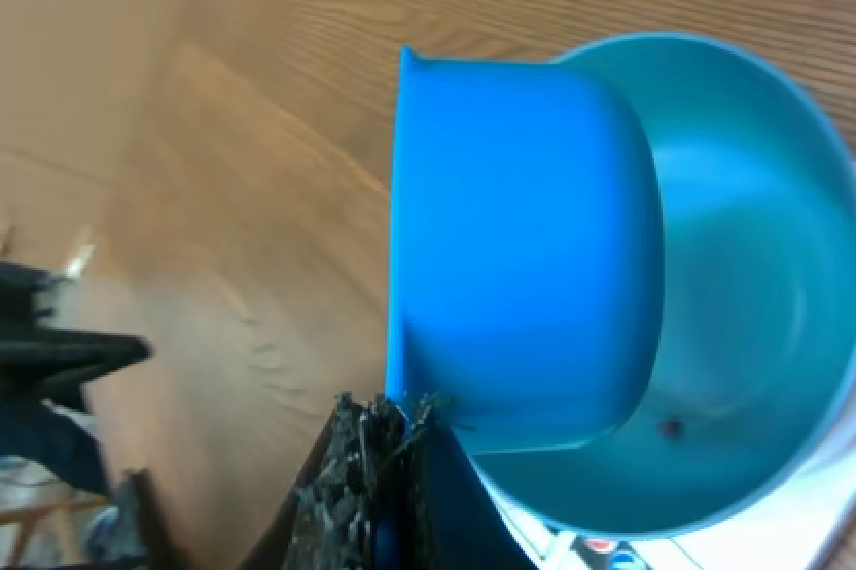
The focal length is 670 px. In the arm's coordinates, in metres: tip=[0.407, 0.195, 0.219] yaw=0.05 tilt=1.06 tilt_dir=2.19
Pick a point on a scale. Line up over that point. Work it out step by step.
Scale: pixel (778, 538)
Going straight down, the gripper lands at: (768, 462)
Gap right in the image ≈ -0.015 m
Gap up in the image ≈ -0.023 m
Image right, in the arm's axes = (cos(yaw), sin(yaw)) = (cos(0.05), sin(0.05)) = (0.999, 0.050)
Image up, in the arm's axes = (-sin(yaw), cos(yaw)) = (-0.050, 0.999)
Move = gap right × image right + gap up × image up = -0.015 × (0.999, 0.050) + (-0.023) × (-0.050, 0.999) = (-0.014, -0.024) m
Goal = tip + move = (0.407, 0.195) + (-0.014, -0.024) = (0.393, 0.171) m
Length of the move = √((-0.014)² + (-0.024)²) = 0.028 m
Lined up to begin with (within 0.02 m)? 0.028 ≥ 0.02, so no
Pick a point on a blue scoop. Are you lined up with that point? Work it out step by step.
Blue scoop: pixel (546, 295)
Going straight down, the gripper lands at: (768, 462)
Gap right in the image ≈ 0.013 m (measured parallel to the ground, though from here the point appears left of the landing spot)
Gap up in the image ≈ 0.023 m
Image right, in the arm's axes = (cos(yaw), sin(yaw)) = (cos(0.05), sin(0.05)) = (0.999, 0.050)
Image up, in the arm's axes = (-sin(yaw), cos(yaw)) = (-0.050, 0.999)
Move = gap right × image right + gap up × image up = 0.013 × (0.999, 0.050) + 0.023 × (-0.050, 0.999) = (0.012, 0.024) m
Goal = tip + move = (0.407, 0.195) + (0.012, 0.024) = (0.419, 0.219) m
Length of the move = √(0.012² + 0.024²) = 0.027 m
Lined up (within 0.02 m)? 0.027 ≥ 0.02, so no
